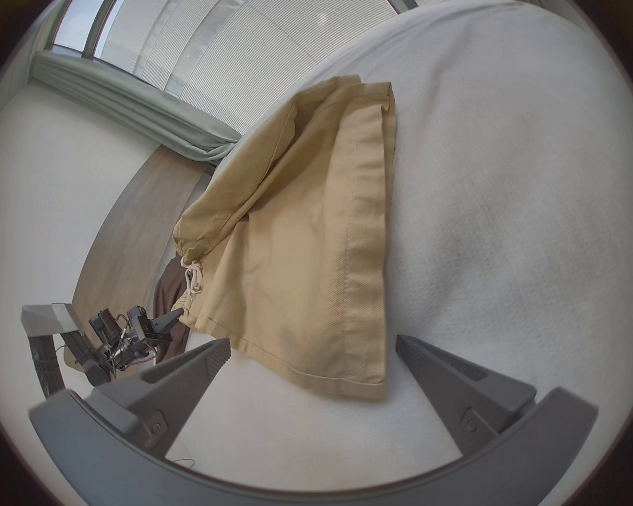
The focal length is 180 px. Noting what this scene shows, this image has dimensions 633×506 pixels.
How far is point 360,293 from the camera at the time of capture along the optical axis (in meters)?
0.09

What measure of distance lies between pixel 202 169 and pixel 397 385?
1.49 meters

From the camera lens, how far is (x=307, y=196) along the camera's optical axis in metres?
0.17

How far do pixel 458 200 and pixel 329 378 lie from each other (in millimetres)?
115

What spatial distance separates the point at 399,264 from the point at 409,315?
0.03 meters

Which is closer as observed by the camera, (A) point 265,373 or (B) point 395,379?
(B) point 395,379

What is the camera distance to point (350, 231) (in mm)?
92

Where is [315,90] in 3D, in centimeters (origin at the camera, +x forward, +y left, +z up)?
(12.6, 0.0, 14.7)

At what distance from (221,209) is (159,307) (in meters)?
0.42

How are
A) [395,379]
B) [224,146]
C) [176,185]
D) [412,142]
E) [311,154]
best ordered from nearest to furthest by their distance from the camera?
[395,379] → [412,142] → [311,154] → [176,185] → [224,146]

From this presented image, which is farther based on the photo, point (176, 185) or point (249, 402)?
point (176, 185)

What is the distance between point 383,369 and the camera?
0.07 metres

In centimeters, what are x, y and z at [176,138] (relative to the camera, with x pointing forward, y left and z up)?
(83.7, 91.9, 75.0)

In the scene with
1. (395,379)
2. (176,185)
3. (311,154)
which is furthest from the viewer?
(176,185)

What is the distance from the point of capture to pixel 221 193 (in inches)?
7.85

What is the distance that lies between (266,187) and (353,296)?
6.78 inches

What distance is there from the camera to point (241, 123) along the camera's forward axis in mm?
1019

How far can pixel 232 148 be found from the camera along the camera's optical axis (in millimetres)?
1038

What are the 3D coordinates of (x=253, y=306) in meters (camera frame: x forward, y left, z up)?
(0.163, 0.061, -0.052)

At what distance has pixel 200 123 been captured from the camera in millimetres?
852

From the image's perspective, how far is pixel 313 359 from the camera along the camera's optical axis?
0.291 ft

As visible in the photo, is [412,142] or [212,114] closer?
[412,142]

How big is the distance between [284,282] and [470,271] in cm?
12.6
